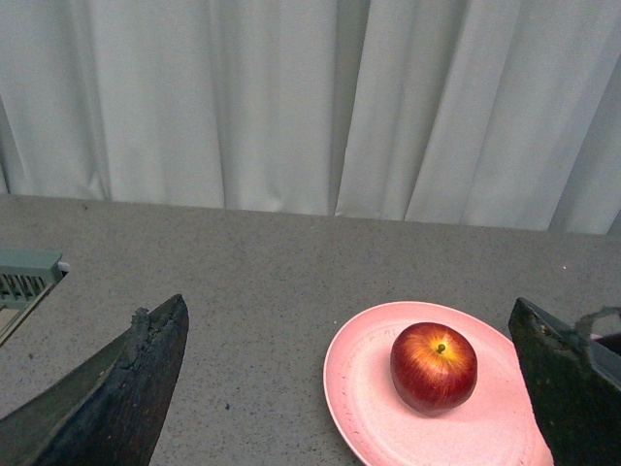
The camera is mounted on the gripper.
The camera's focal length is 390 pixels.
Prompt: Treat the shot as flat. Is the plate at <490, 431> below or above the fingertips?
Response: The plate at <490, 431> appears below the fingertips in the shot.

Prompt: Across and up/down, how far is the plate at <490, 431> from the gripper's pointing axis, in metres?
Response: It's 0.160m right and 0.270m down in the gripper's frame.

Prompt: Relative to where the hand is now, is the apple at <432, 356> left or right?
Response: It's right for the apple at <432, 356>.

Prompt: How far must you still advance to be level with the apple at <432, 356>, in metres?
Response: 0.168m along the approach axis.

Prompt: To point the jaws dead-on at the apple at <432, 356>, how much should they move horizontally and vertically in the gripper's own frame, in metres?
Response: In gripper coordinates, pointing the fingers straight at the apple at <432, 356> calls for a shift of 0.100m right and 0.198m down.

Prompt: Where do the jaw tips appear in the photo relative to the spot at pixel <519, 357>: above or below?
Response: In the photo, the jaw tips are above the spot at pixel <519, 357>.

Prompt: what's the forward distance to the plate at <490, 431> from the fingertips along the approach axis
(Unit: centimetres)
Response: The plate at <490, 431>: 14.3cm.

